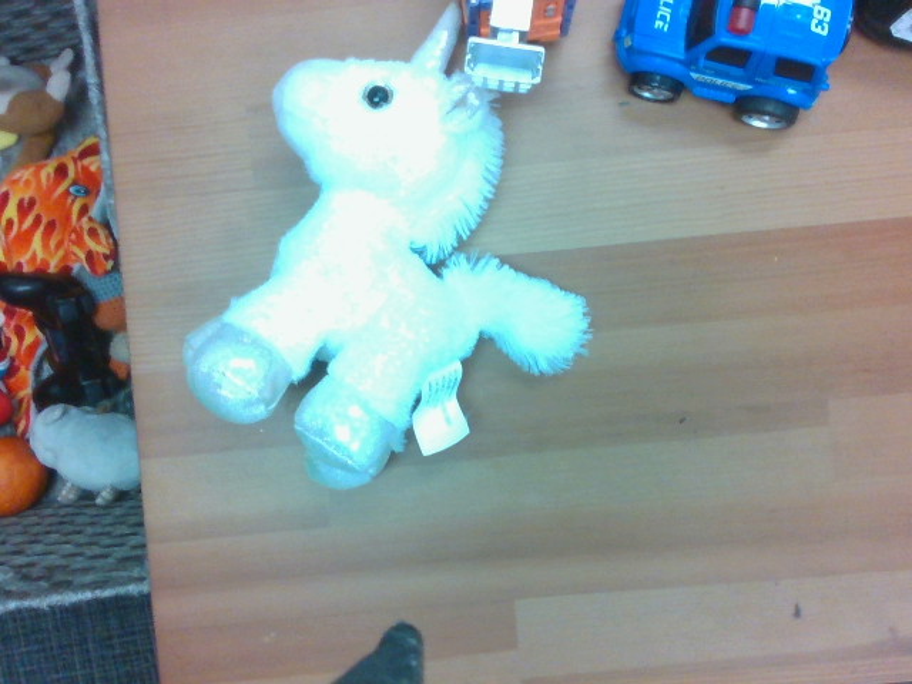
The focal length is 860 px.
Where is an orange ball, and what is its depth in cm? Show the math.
Pixel: (23, 476)
Opposite edges: (24, 439), (24, 510)
Size in pixels = 510 − 439 = 71 px
Physical size ≈ 7.2 cm
Distance from the camera = focal length × physical size ÷ size in pixels = 860 × 7.2 ÷ 71 = 87.2 cm
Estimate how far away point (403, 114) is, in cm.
39.9
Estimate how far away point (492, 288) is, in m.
0.430
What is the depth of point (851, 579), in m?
0.442
